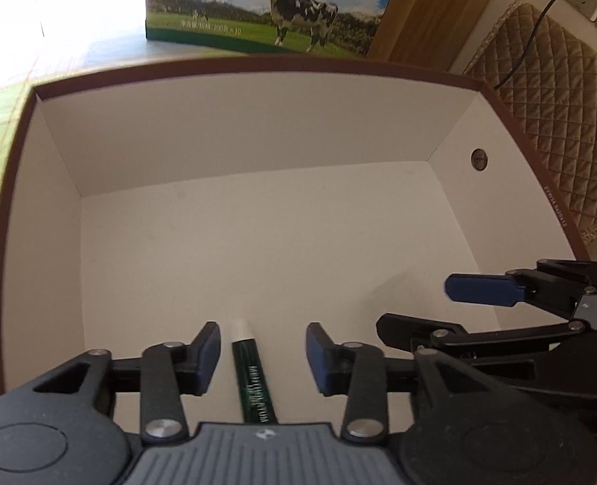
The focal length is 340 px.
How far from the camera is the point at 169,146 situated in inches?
8.78

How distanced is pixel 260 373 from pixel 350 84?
201 mm

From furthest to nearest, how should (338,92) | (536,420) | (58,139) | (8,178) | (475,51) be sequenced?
1. (475,51)
2. (338,92)
3. (58,139)
4. (8,178)
5. (536,420)

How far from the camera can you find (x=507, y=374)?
0.341ft

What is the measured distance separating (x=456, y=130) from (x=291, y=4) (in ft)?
0.715

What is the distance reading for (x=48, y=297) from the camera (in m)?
0.146

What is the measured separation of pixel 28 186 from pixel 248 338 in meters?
0.161

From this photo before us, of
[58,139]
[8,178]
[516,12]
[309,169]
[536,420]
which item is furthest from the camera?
[516,12]

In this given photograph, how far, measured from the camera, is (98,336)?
19.6 centimetres

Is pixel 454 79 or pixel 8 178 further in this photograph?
pixel 454 79

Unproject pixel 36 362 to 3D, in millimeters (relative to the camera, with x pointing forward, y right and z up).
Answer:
(115, -117, -55)

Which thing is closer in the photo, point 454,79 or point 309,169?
point 454,79

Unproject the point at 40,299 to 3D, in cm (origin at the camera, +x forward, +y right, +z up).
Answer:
(13.5, -12.8, -2.9)

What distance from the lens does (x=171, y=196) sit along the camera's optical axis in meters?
0.255

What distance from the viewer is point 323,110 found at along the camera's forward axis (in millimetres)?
237

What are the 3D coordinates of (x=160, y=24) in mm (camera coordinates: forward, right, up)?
(333, -161, 268)

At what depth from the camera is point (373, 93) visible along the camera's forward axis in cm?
23.3

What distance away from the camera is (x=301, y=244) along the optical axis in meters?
0.266

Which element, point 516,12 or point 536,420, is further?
point 516,12

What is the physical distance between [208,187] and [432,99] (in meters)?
0.200

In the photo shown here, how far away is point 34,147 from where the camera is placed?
144 millimetres

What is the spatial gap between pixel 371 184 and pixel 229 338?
187mm

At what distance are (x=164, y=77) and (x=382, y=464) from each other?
0.203 meters
